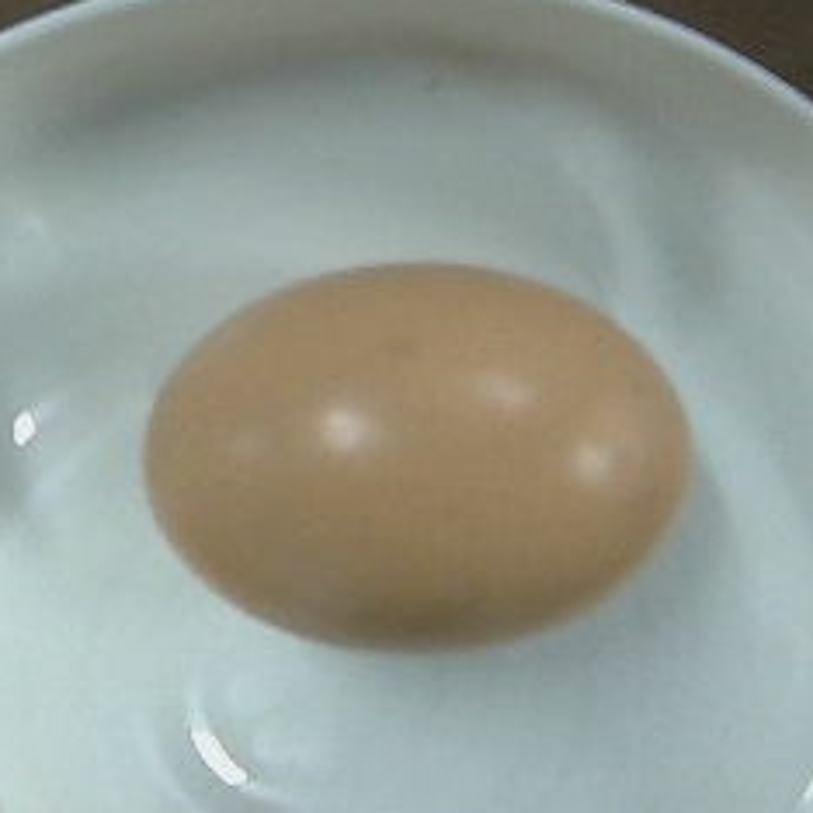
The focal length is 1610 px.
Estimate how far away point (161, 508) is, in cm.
20.0
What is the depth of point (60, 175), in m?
0.188
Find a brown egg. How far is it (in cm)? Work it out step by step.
Pixel: (408, 453)
Edges: (147, 455), (689, 455)
Size in the image = 689 − 147 = 542 px
Actual size ≈ 6.9 cm
Distance from the camera = focal length × actual size ÷ size in the image = 1610 × 6.9 ÷ 542 = 20.5 cm
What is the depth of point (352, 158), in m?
0.192
